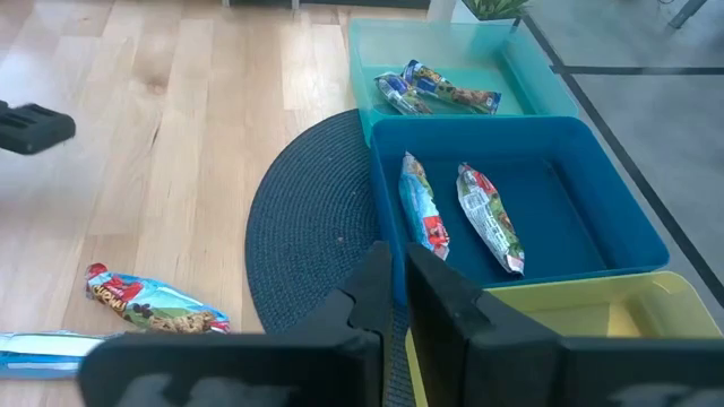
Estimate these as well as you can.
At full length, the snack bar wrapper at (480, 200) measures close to 5.2 inches.
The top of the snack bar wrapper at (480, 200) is 1.4 inches above the tabletop.
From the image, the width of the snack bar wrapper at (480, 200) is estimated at 1.4 inches.
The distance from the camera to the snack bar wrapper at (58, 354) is 10.4 inches.
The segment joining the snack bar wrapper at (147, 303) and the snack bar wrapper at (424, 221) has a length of 10.2 inches.
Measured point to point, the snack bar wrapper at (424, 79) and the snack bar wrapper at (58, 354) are 18.9 inches apart.
